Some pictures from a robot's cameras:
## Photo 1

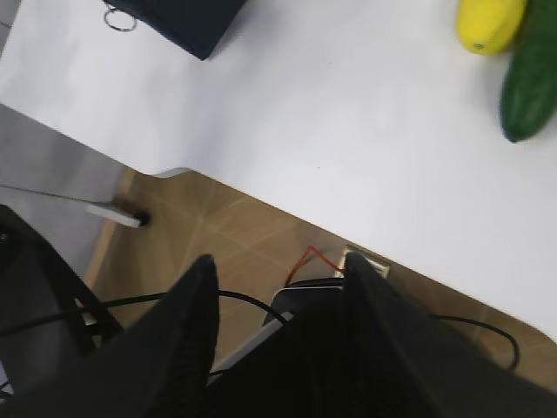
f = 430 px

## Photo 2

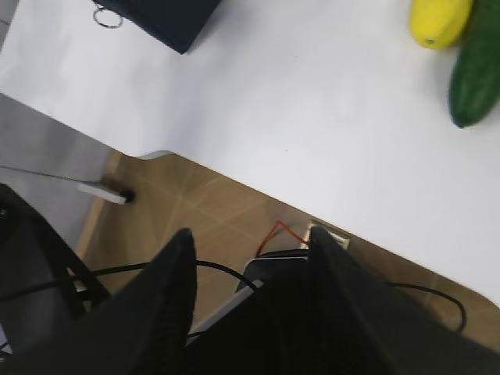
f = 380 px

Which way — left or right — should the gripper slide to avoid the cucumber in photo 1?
left
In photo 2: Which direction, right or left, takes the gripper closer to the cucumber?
right
